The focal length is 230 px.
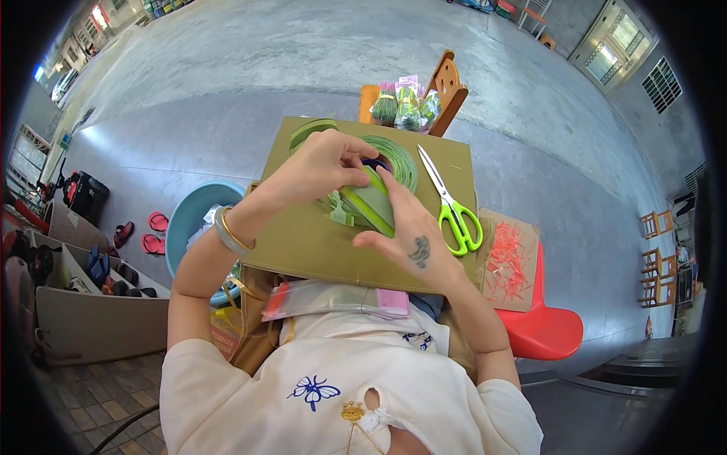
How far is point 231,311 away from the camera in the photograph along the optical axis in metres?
0.53

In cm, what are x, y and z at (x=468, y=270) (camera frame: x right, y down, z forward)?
(22.0, 8.3, 42.0)

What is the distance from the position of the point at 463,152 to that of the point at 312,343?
0.49 meters

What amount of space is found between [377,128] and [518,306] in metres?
0.67

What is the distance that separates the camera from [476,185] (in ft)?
3.38

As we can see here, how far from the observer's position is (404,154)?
0.41 m

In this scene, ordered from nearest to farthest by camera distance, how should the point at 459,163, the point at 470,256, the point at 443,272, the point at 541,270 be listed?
the point at 443,272 → the point at 470,256 → the point at 459,163 → the point at 541,270

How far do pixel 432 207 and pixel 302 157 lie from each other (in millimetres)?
303

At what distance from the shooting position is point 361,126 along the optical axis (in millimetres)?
517

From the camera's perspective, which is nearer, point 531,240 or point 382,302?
point 382,302

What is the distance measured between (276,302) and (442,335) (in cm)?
31.9

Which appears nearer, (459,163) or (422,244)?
(422,244)

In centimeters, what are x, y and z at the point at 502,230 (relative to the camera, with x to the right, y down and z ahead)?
(44.3, 0.4, 61.3)

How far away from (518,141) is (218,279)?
158.0 centimetres

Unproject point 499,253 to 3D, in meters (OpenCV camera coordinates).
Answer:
(0.429, 0.074, 0.605)

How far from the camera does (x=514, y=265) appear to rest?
0.60 meters

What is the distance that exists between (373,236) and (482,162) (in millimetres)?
1096

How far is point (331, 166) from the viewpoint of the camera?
22.0cm

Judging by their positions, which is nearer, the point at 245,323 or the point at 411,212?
the point at 411,212

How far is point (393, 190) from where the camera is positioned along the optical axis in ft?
0.86

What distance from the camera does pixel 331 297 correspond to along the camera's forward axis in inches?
16.43

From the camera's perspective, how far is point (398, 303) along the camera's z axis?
357mm

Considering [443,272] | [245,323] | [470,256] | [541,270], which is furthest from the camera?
[541,270]
